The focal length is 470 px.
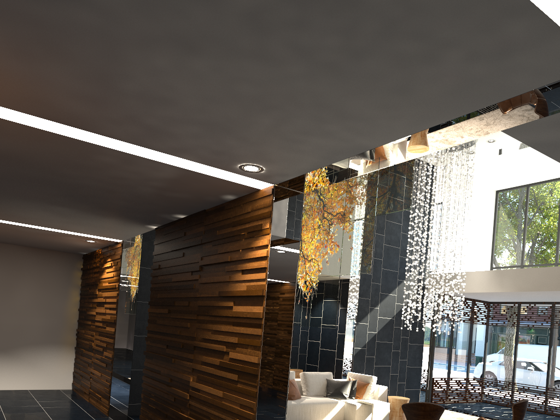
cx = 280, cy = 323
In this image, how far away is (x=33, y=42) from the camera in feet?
6.90

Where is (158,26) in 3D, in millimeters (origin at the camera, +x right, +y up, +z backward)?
(-493, 1203, -1912)

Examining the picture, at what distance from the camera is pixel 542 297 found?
11.0m

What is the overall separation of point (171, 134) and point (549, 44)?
2.11 metres

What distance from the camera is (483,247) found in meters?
13.0

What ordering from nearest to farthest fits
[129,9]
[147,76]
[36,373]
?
[129,9]
[147,76]
[36,373]

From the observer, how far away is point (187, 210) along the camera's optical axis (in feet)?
16.6

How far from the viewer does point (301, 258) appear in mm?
5598

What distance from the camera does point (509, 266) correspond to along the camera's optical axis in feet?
41.8

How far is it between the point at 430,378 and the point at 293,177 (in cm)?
931

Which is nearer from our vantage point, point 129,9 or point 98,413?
point 129,9

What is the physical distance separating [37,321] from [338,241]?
6979 mm

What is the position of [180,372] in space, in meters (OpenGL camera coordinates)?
(-1.11, -0.55, -5.23)

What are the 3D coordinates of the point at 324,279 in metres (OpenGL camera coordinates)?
(0.49, 0.48, -5.22)

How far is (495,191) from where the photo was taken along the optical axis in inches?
520

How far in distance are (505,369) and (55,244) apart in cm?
1127

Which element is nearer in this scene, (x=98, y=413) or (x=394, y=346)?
(x=98, y=413)

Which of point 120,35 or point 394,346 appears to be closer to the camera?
point 120,35

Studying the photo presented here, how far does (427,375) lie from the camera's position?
467 inches

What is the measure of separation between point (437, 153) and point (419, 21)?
9.43 meters

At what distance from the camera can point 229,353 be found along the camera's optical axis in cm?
428

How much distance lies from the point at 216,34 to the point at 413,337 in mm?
10294

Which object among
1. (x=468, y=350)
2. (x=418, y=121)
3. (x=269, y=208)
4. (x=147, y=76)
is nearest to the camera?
(x=147, y=76)
